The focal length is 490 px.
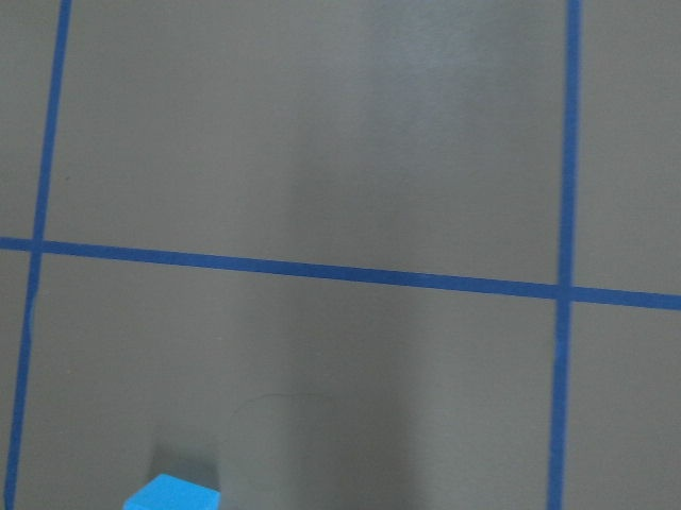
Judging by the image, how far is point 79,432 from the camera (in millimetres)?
365

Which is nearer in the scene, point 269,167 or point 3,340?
point 269,167

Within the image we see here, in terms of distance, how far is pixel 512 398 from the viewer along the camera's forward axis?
1.061 feet

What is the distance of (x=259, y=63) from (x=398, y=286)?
19.1 cm

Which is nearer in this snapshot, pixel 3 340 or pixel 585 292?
pixel 585 292

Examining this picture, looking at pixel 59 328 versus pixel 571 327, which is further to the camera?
pixel 59 328

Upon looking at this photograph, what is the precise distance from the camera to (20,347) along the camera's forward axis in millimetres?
377

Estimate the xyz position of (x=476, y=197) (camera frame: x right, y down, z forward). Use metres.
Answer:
(0.091, -0.038, 0.331)

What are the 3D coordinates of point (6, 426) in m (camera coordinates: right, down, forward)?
(-0.256, 0.133, 0.375)

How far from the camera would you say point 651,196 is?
1.036 ft

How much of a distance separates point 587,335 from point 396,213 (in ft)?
0.487

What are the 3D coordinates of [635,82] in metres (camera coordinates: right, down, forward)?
(0.191, -0.111, 0.317)

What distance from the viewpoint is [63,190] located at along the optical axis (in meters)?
0.379

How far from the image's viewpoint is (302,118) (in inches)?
13.81

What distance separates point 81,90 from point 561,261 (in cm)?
37.5

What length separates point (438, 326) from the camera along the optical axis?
331mm

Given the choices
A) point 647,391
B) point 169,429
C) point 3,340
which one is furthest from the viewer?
point 3,340

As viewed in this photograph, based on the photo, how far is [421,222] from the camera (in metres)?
0.335

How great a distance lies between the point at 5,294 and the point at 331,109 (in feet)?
0.952

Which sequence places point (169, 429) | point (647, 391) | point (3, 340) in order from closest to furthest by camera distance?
point (647, 391)
point (169, 429)
point (3, 340)

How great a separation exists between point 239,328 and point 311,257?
72 millimetres

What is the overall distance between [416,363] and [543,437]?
0.305 ft

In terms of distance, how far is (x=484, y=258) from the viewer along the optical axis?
328mm
